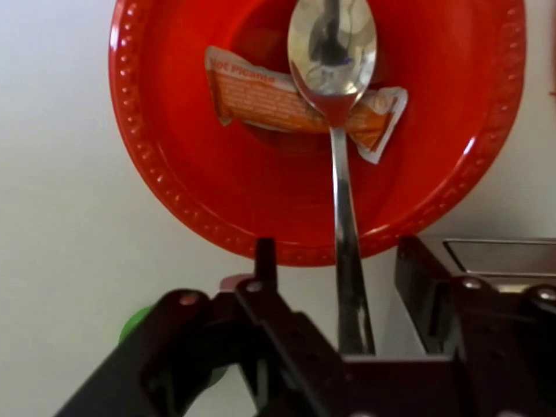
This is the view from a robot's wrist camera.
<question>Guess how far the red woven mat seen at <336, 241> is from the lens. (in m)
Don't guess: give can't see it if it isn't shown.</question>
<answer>can't see it</answer>
<question>Give a pixel on a red bowl, and its distance along the optical axis in m. Don't guess: give can't see it if it isn't shown.</question>
<answer><214, 197>, 0.177 m</answer>
<question>distance from camera to pixel <153, 236> (m)?</question>
<answer>0.235</answer>
<question>Distance of the spoon seen at <342, 179> from the lens (m)? Don't guess: give can't see it if it isn't shown.</question>
<answer>0.180</answer>
<question>Locate the small packet and estimate the distance from the camera (m). Don't guess: give can't see it if it isn't shown.</question>
<answer><266, 98>, 0.184 m</answer>
